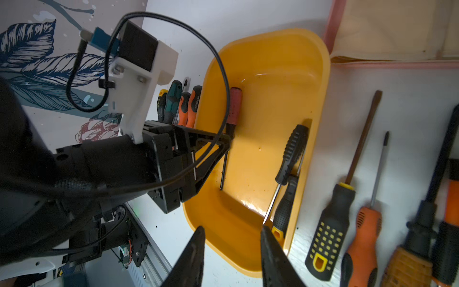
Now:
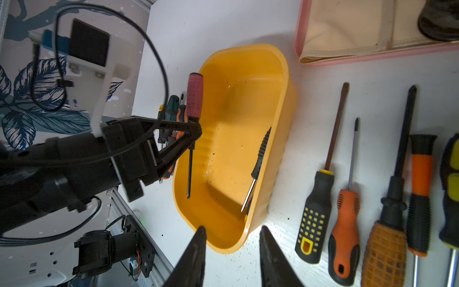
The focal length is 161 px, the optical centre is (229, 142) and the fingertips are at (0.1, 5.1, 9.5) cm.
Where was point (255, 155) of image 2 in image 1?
[279, 157]
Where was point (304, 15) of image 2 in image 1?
[338, 7]
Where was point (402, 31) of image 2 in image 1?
[455, 39]
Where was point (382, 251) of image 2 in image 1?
[405, 280]
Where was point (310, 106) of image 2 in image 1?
[334, 112]
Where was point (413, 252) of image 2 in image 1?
[437, 283]
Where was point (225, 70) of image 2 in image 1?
[245, 60]
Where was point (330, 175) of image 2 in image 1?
[351, 190]
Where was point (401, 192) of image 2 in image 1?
[432, 219]
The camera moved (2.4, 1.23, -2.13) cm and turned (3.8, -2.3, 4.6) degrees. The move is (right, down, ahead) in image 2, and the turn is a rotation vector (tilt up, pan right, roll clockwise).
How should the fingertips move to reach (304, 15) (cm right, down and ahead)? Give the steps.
Same point in image 1: (338, 7)
Lens distortion: small
Without the rotation = (338, 7) rotated by (-3.8, 2.3, -4.6) degrees = (331, 13)
Shift in x = 331 - 304 = 27 px
Pixels from centre = 331 - 229 = 102 px
Depth = (focal length * move right - pixels from centre * move ahead) / shift = (161 * 2.4 - 102 * (-2.13)) / 27 = (386.4 - (-217.26)) / 27 = 603.66 / 27 = 22.4 cm
Right of the camera: about 10.4 cm
Down from the camera: about -16.5 cm
Offset = (right, down, depth) - fingertips = (10.4, -16.5, 22.4) - (0.1, 5.1, 9.5) = (10.3, -21.6, 12.9) cm
Between the fingers? no
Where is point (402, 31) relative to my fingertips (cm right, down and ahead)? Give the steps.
Same point in image 1: (455, 39)
Lens distortion: small
Without the rotation = (455, 39) rotated by (-3.8, 2.3, -4.6) degrees = (456, 30)
Shift in x = 456 - 402 = 54 px
Pixels from centre = 456 - 229 = 227 px
Depth = (focal length * move right - pixels from centre * move ahead) / shift = (161 * 2.4 - 227 * (-2.13)) / 54 = (386.4 - (-483.51)) / 54 = 869.91 / 54 = 16.1 cm
Right of the camera: about 17.4 cm
Down from the camera: about -10.4 cm
Offset = (right, down, depth) - fingertips = (17.4, -10.4, 16.1) - (0.1, 5.1, 9.5) = (17.3, -15.5, 6.6) cm
Between the fingers? no
